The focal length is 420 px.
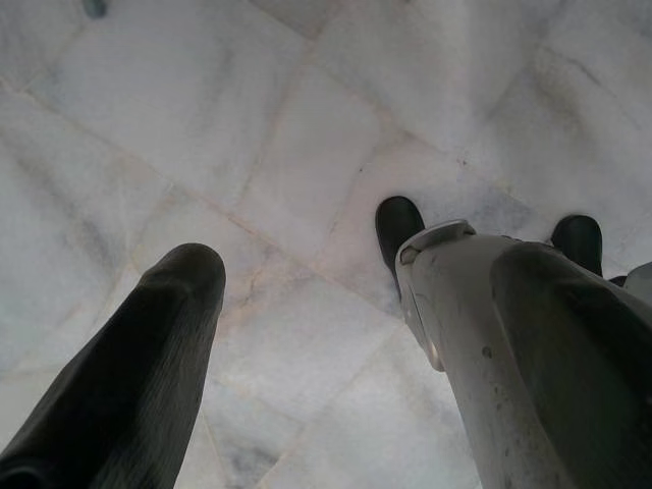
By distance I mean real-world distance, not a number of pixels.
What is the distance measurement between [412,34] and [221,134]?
30.2cm

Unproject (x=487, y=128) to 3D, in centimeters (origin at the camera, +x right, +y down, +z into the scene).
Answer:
(22.1, -16.4, 58.0)

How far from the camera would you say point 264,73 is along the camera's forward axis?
1.910 feet

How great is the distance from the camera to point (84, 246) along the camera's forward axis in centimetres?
62.4

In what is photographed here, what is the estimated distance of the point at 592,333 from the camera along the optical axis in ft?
0.22

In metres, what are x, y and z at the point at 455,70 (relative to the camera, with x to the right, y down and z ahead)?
(0.176, -0.244, 0.574)

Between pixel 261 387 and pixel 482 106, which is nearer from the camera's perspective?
pixel 482 106

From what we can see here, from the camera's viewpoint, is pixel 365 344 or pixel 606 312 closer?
pixel 606 312

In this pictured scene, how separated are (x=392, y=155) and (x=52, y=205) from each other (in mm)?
513

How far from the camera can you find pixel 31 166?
615 mm

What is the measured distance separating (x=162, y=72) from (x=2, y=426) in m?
0.61

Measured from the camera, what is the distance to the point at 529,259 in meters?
0.09

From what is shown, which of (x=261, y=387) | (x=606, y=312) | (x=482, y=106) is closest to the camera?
(x=606, y=312)

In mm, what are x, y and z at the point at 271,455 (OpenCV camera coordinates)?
(-91, 328, 644)

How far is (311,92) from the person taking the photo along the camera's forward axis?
582mm

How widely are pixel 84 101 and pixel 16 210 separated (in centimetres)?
19.7

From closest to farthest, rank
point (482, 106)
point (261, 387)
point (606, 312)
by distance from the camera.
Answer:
1. point (606, 312)
2. point (482, 106)
3. point (261, 387)

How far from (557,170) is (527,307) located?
57.9 cm

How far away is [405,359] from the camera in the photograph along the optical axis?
2.021 feet

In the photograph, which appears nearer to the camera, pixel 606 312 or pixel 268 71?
pixel 606 312

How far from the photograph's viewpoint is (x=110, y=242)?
62.1 cm

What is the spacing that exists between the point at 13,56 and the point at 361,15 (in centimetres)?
50.4

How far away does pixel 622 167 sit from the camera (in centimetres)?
57.6
